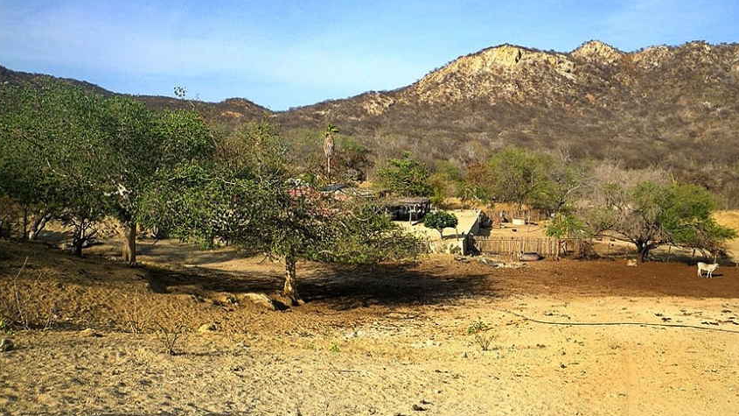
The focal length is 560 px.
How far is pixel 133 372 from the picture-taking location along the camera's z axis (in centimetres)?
660

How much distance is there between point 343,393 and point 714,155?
6135cm

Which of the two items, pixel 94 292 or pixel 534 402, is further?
pixel 94 292

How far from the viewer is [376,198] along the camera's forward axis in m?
14.7

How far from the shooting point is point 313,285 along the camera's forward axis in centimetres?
1679

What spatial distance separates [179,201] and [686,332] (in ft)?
34.0

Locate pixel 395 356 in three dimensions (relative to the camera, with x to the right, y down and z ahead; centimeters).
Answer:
(44, 247, 936)

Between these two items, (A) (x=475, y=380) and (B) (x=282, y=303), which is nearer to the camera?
(A) (x=475, y=380)

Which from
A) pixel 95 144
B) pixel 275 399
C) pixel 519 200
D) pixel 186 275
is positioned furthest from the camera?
pixel 519 200

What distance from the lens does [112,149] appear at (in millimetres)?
13027

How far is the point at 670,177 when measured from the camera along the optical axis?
41.4 meters

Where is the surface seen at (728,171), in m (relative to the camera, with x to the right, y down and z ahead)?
(31.12, -3.19, 48.65)

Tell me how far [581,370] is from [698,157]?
5733 centimetres

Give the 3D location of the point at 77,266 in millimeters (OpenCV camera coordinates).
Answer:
(-6391, 1283, 12391)

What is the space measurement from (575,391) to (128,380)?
227 inches

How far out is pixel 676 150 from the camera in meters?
60.8

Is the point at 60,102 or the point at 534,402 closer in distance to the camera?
the point at 534,402

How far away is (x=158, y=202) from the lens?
11.6 m

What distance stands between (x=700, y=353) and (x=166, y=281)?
1217 centimetres

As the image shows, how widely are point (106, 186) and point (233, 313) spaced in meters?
4.68

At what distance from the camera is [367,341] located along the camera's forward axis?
10.5 m

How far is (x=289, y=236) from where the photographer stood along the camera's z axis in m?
12.0

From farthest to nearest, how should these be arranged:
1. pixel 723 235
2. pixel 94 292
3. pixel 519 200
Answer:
pixel 519 200 → pixel 723 235 → pixel 94 292
